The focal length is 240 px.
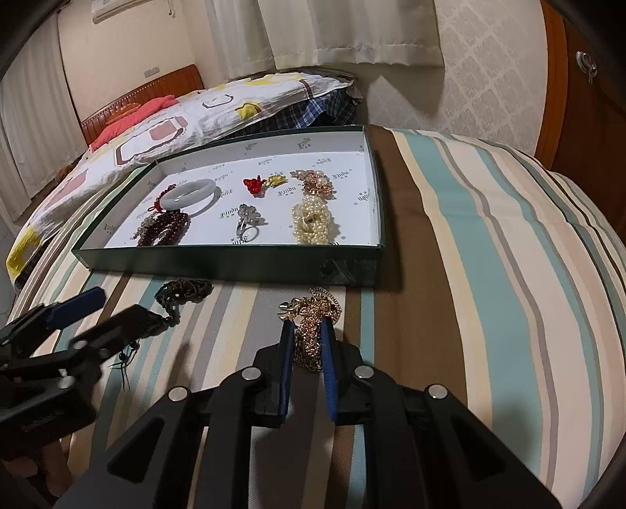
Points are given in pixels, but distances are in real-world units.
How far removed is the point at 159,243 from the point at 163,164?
22.2 cm

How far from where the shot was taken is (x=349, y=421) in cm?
6.3

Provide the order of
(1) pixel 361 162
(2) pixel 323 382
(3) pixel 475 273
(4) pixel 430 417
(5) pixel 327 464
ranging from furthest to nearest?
(1) pixel 361 162 > (3) pixel 475 273 > (2) pixel 323 382 > (5) pixel 327 464 > (4) pixel 430 417

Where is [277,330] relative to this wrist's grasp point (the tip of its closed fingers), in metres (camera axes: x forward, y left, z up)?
(0.005, 0.018, 0.001)

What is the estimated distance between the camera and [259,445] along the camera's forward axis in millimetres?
92

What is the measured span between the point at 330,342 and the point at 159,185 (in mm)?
366

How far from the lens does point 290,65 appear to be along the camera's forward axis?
0.830m

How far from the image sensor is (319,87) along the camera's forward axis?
0.700 m

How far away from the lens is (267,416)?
62 millimetres

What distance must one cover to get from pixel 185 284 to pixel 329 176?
0.174m

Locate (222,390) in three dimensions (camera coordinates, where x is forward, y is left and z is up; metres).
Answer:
(0.066, 0.027, -0.039)

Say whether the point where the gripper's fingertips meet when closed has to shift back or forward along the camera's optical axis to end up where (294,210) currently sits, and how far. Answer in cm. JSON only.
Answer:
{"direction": "forward", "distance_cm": 5.6}

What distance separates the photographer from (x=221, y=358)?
0.126m

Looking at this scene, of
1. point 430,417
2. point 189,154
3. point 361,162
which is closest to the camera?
point 430,417

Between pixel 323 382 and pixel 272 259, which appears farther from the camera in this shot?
pixel 272 259

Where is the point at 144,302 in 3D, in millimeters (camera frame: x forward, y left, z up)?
(162, 132, -28)

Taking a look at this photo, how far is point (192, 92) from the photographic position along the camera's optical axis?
174.6 cm

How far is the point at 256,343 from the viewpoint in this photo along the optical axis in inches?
5.14

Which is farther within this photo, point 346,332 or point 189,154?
point 189,154

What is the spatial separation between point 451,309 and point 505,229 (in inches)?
4.53

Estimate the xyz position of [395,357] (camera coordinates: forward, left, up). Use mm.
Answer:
(113, -47, -46)

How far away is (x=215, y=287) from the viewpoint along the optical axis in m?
0.162

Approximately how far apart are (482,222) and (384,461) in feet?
0.666

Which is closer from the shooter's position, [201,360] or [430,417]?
[430,417]

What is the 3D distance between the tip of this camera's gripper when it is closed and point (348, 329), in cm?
2.2

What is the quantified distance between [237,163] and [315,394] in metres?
0.299

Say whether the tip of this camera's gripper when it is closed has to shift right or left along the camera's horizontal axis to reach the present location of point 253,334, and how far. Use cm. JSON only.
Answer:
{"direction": "left", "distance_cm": 3.2}
